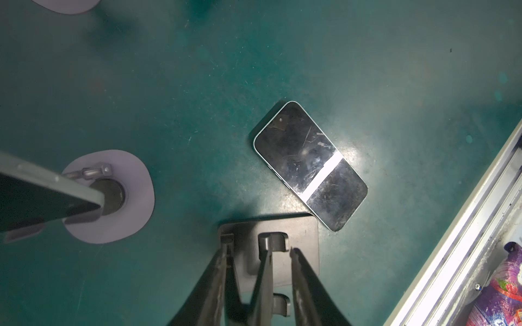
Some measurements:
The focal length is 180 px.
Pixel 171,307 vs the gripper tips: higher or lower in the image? lower
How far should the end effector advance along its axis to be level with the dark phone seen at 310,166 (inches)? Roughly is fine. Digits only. 5
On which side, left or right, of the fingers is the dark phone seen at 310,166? right
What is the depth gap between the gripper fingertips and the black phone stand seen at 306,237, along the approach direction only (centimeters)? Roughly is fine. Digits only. 9
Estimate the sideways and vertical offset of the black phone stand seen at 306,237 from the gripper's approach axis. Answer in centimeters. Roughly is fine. 6 to the right, 9 down
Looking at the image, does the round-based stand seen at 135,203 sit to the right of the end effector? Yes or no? no
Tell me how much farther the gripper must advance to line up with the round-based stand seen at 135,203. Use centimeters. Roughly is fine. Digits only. 9
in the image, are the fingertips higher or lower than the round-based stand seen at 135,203 lower
